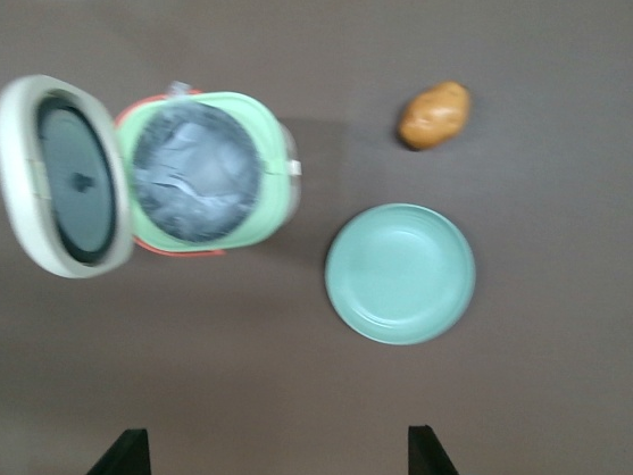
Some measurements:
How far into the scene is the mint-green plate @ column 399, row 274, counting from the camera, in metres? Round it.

~0.62 metres

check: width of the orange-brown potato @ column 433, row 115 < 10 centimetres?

yes

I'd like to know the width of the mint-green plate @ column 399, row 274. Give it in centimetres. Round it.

~21 centimetres

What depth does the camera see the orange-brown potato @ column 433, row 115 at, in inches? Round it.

~21 inches

